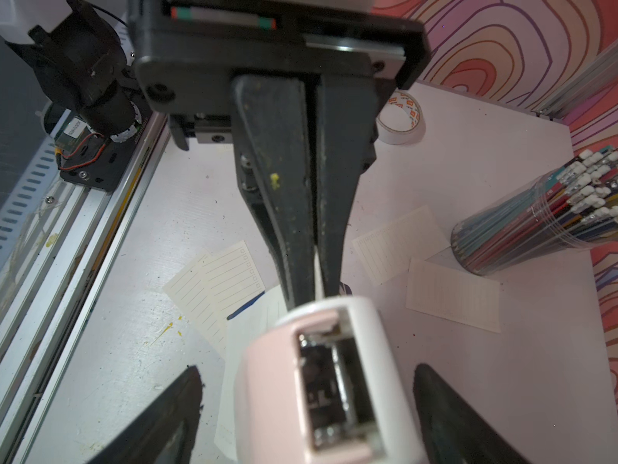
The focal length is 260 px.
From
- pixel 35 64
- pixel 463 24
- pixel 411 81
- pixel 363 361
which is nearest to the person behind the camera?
pixel 363 361

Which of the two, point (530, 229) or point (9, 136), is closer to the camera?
point (530, 229)

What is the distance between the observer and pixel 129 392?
0.297 m

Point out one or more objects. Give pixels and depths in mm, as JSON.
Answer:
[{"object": "tape roll", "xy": [401, 116], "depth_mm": 455}]

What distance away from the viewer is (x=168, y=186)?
1.233 feet

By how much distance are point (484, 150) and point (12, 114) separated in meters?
0.755

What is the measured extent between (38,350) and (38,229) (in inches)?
5.46

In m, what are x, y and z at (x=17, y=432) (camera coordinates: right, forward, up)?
(-0.309, 0.277, -0.199)

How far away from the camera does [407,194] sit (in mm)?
423

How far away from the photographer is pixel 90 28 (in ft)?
0.889

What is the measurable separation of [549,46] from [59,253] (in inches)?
32.87

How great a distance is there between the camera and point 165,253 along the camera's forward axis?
347 millimetres

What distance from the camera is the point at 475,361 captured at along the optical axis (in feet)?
1.167

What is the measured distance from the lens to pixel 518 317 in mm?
384

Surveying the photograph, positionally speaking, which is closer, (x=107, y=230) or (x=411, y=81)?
(x=411, y=81)

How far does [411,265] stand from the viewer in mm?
386

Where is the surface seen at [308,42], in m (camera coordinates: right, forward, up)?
(0.000, 0.091, 0.062)

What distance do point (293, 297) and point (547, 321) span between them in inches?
19.00
